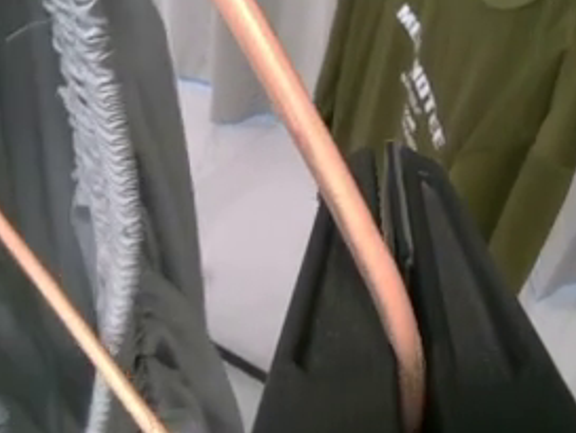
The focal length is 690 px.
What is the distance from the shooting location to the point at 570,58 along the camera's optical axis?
35.0 cm

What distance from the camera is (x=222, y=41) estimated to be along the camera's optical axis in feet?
4.904

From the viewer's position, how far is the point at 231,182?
1.544m

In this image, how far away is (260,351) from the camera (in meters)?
1.245

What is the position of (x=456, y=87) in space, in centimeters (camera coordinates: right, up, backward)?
(12.4, 9.3, -48.8)

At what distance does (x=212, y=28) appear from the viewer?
150.4 centimetres

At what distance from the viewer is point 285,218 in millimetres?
1482

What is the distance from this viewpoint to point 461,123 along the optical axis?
1.595 ft

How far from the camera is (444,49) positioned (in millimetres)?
509

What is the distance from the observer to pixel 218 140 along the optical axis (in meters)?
1.639
